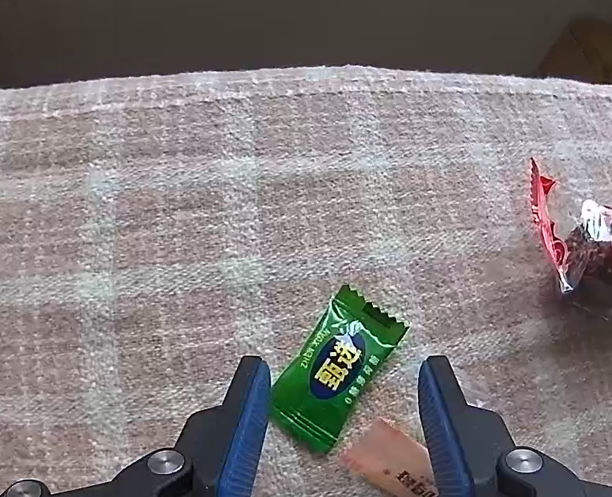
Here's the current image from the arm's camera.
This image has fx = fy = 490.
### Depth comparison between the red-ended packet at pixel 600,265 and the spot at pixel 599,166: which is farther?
the spot at pixel 599,166

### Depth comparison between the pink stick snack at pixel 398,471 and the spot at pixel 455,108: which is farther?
the spot at pixel 455,108

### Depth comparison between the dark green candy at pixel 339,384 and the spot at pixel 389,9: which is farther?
the spot at pixel 389,9

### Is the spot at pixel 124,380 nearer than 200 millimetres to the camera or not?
yes

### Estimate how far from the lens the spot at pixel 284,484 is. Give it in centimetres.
13.1 centimetres

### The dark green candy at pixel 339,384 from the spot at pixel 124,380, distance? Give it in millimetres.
65 millimetres

